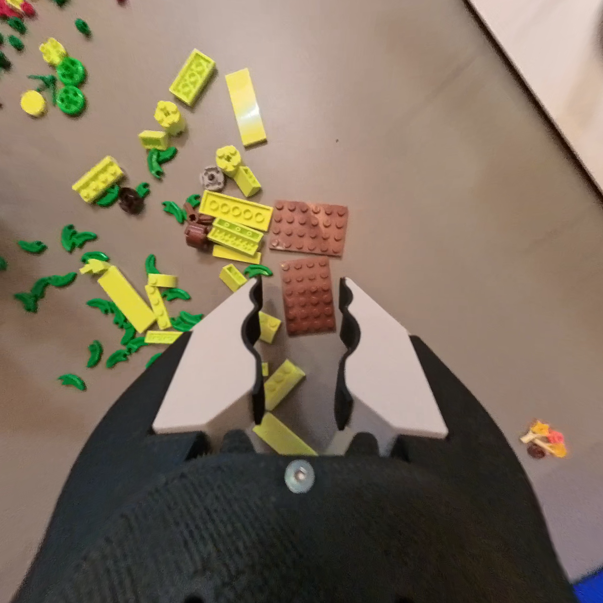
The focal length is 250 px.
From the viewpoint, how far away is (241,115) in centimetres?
16.7

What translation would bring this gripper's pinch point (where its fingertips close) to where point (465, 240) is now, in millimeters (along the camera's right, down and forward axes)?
(104, -24, 8)

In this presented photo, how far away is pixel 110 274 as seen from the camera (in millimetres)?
172

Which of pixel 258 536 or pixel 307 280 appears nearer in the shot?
pixel 258 536

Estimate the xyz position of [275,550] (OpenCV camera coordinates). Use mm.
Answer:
(-4, 40, 41)

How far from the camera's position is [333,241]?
16.3 cm

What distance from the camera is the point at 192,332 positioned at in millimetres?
92

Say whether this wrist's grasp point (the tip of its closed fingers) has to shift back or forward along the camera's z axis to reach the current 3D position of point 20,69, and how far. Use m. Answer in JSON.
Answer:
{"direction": "forward", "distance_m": 0.027}

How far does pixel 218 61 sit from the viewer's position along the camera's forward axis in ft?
0.559

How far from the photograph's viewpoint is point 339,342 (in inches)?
6.56

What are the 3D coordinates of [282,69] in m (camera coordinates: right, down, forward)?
(-0.013, -0.154, 0.168)

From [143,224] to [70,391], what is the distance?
129 millimetres

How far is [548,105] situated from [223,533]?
0.250 m

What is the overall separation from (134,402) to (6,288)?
205mm

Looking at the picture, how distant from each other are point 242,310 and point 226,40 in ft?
0.633

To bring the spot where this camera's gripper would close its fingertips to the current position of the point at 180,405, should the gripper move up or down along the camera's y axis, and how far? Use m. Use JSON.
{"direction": "down", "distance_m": 0.042}

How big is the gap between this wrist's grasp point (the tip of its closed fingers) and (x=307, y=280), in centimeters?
1.3

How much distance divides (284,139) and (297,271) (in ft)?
0.291

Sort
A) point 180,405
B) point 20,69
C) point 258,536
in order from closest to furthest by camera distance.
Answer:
1. point 258,536
2. point 180,405
3. point 20,69

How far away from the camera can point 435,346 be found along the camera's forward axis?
0.532 feet

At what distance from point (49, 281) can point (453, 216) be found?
275 millimetres

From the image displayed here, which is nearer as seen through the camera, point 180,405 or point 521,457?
point 180,405

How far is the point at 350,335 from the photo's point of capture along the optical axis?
10.5cm

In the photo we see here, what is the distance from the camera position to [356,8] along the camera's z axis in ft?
0.538

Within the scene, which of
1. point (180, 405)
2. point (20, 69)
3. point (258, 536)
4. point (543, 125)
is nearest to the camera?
point (258, 536)

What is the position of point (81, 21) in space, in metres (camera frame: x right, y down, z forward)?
(-0.148, -0.188, 0.170)
